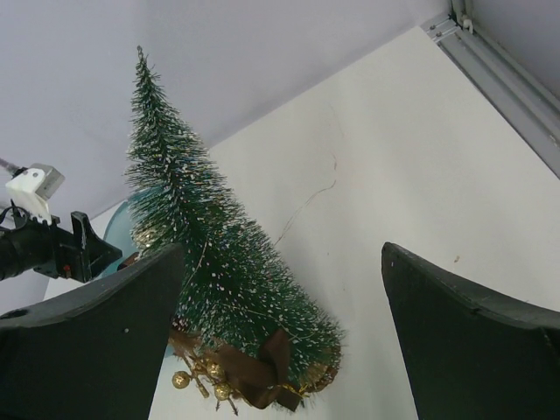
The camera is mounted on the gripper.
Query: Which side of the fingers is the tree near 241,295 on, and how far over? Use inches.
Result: Laterally, the tree near 241,295 lies away from the gripper tips by 1.1 inches left.
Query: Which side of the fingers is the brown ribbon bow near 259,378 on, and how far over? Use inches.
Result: Laterally, the brown ribbon bow near 259,378 lies away from the gripper tips by 0.7 inches left.
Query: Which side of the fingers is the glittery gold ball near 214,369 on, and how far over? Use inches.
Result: Laterally, the glittery gold ball near 214,369 lies away from the gripper tips by 1.9 inches left.
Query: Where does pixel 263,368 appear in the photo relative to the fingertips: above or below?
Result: In the photo, pixel 263,368 is below the fingertips.
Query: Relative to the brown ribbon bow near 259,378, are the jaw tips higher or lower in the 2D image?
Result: The jaw tips are higher in the 2D image.
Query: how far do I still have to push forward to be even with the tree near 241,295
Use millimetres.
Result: Measured along the approach axis, the fingertips are short of the tree near 241,295 by 28 millimetres.
